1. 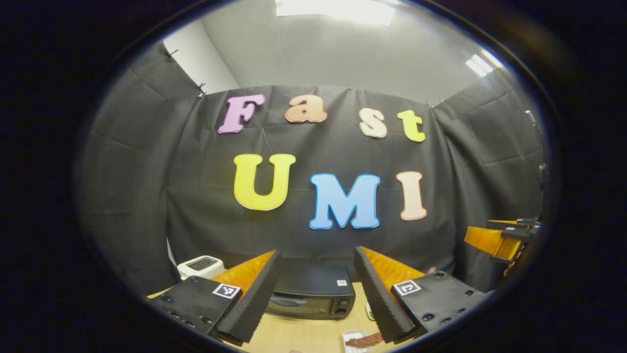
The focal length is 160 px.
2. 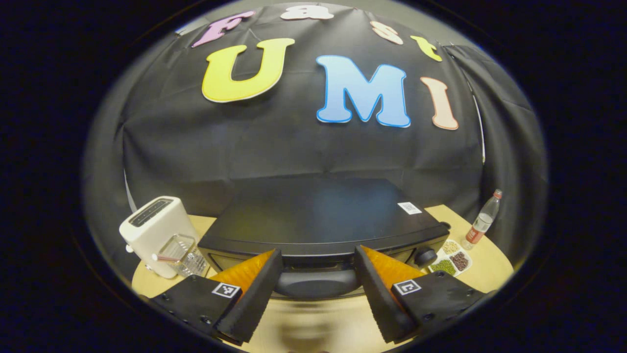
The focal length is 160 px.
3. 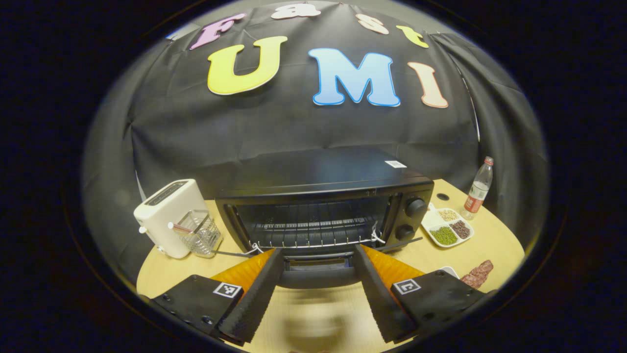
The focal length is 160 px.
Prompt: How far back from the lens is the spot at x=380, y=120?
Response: 20.1 inches

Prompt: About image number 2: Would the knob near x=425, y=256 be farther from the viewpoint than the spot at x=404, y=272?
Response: yes

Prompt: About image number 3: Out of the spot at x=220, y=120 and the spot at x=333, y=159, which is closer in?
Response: the spot at x=333, y=159

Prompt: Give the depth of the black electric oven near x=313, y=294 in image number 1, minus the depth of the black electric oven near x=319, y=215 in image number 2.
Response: 5.0 inches

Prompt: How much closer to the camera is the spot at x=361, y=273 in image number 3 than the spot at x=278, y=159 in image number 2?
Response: 13.8 inches

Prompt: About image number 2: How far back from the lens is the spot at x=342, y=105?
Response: 17.0 inches

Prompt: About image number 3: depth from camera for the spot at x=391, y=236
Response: 10.0 inches

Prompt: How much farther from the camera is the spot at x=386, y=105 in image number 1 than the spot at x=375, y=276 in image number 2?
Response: 33.0 inches

